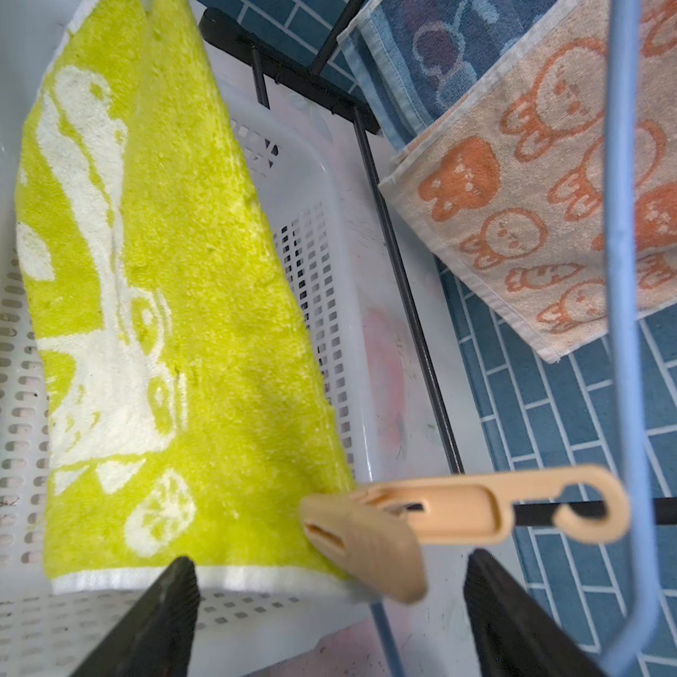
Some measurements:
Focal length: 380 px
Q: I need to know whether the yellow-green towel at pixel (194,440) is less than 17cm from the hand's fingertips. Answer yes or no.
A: yes
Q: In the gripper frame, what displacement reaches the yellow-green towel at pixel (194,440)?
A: left by 6.2cm / down by 2.8cm / forward by 8.0cm
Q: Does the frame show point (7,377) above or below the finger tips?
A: above
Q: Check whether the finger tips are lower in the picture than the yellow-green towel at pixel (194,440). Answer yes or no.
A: yes
